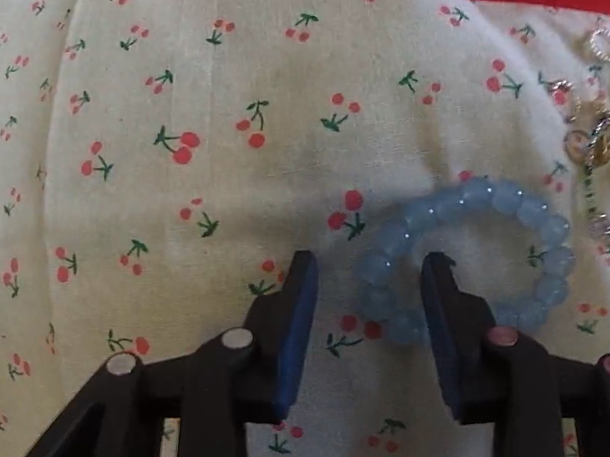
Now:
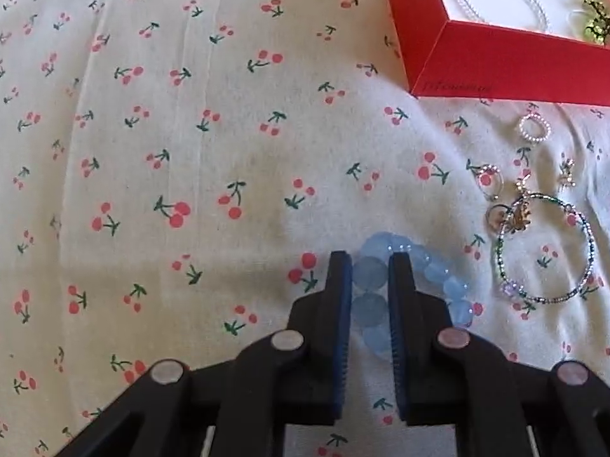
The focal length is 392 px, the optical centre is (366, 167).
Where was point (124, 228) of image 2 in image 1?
[118, 170]
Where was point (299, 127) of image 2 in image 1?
[335, 29]
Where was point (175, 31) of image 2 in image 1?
out of view
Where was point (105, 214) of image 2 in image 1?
[96, 155]
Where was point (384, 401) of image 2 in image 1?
hidden
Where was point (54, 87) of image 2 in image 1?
[45, 25]
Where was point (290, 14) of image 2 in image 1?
out of view
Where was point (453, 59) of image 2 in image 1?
out of view
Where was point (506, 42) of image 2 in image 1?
out of view
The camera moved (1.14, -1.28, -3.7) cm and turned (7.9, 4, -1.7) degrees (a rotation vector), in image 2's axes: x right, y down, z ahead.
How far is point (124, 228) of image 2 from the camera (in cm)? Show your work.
Same point in image 1: (118, 170)
Lens distortion: too large to triangulate
Estimated depth: about 15.2 cm
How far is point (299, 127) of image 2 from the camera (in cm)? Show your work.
Same point in image 1: (335, 29)
Lens distortion: too large to triangulate
Estimated depth: about 18.4 cm
